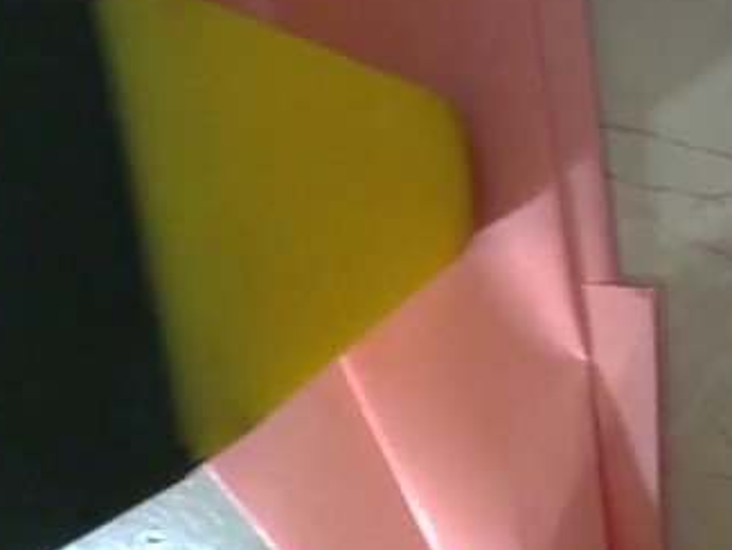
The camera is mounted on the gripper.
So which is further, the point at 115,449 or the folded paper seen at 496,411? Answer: folded paper seen at 496,411
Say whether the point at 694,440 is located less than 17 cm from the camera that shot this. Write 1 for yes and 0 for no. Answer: 1
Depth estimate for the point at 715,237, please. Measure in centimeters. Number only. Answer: 8
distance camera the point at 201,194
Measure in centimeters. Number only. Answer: 7
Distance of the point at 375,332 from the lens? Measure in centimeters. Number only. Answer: 11
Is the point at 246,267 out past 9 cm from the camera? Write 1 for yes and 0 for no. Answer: 0
